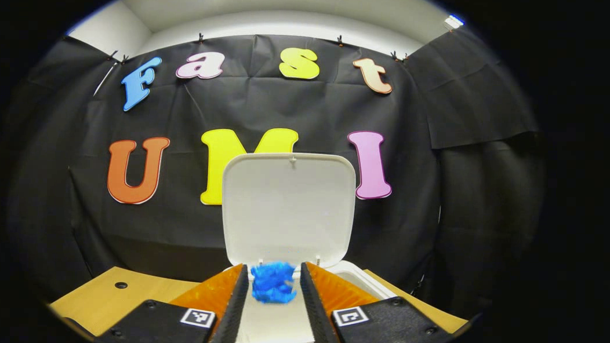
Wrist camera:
Tell me the distance between the point at (247, 194) and the bin near (366, 278). -> about 0.217 metres
Please tell me whether the point at (247, 194) or the point at (402, 194) is farther from the camera. -> the point at (402, 194)
please estimate depth for the bin near (366, 278) -> about 0.207 metres
As seen in the photo, which lies farther from the camera: the point at (239, 270) or the point at (369, 73)? -> the point at (369, 73)
If I'm looking through this camera, how far away is the point at (342, 145)? -> about 0.742 metres
